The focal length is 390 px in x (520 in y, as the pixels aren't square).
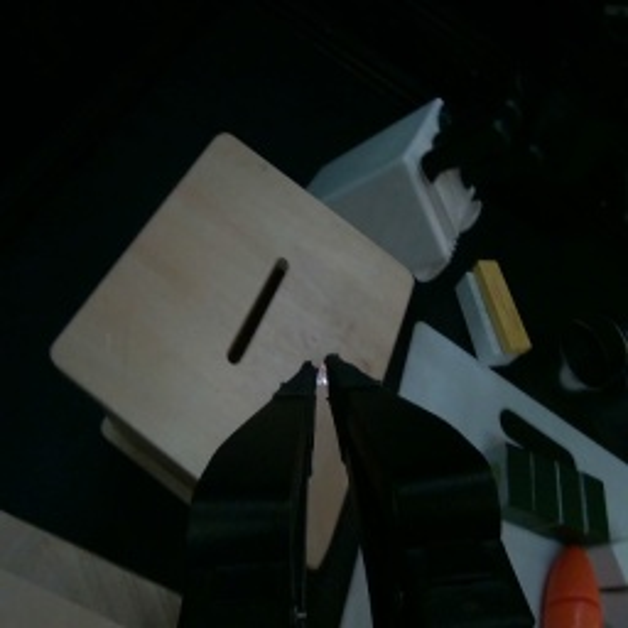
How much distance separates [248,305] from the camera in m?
0.21

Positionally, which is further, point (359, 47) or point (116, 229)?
point (359, 47)

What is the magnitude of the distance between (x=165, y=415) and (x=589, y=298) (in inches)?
19.16

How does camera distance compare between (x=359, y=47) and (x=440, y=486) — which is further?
(x=359, y=47)

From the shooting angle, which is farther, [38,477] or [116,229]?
[116,229]

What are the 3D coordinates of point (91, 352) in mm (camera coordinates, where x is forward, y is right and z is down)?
(176, -103, 12)

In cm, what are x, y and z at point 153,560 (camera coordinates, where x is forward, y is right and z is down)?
(25.4, -10.8, 12.1)

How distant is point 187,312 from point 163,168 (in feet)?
0.74

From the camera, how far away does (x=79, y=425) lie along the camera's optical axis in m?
0.28

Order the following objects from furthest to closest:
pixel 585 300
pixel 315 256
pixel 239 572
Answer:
pixel 585 300 → pixel 315 256 → pixel 239 572

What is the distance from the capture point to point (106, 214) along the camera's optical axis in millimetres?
345

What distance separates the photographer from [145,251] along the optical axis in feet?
0.65

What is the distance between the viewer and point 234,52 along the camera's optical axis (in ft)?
1.50

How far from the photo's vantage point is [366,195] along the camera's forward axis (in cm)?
27.6

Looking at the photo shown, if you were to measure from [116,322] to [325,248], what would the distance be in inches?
4.72

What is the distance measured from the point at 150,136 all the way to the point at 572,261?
0.50 metres

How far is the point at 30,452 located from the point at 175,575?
0.12 m

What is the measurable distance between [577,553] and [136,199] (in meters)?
0.44

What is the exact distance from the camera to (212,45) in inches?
17.83

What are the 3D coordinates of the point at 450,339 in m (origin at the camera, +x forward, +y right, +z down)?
(0.381, 0.133, 0.017)

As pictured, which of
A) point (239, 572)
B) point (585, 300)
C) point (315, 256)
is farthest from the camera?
point (585, 300)

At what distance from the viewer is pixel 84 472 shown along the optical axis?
26.4cm

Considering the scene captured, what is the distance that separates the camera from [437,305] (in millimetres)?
392
